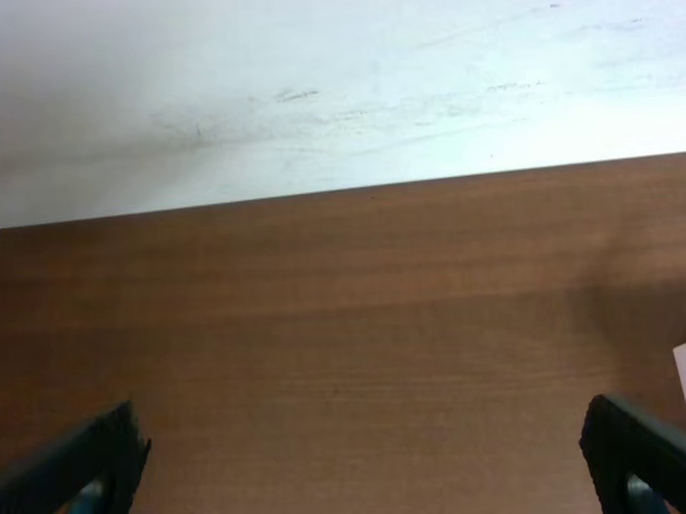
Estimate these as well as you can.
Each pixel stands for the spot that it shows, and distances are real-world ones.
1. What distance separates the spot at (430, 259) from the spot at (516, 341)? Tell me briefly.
roughly 12.7 centimeters
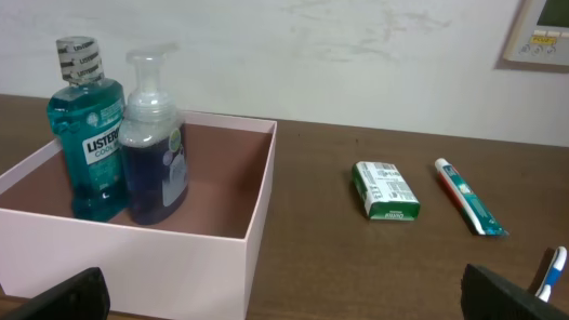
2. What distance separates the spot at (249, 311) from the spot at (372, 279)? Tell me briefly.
roughly 11.7 centimeters
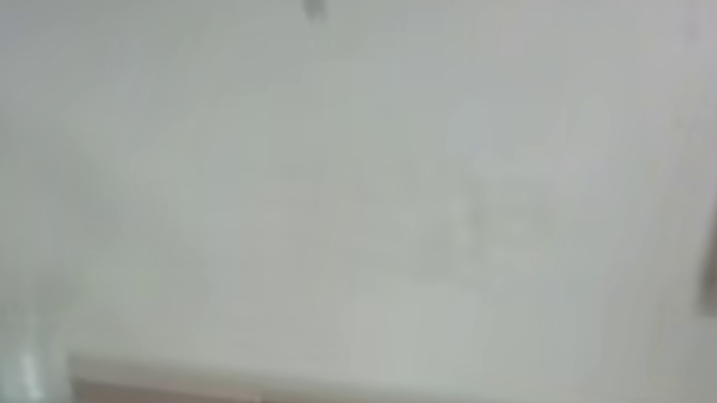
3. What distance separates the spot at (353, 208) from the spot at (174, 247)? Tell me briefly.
roughly 15.4 centimeters
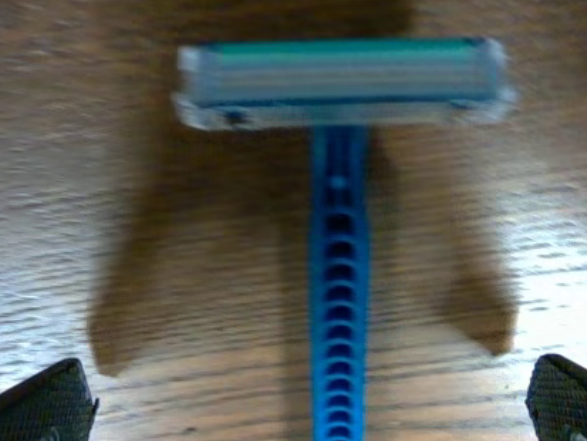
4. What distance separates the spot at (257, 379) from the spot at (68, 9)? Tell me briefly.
roughly 8.1 centimeters
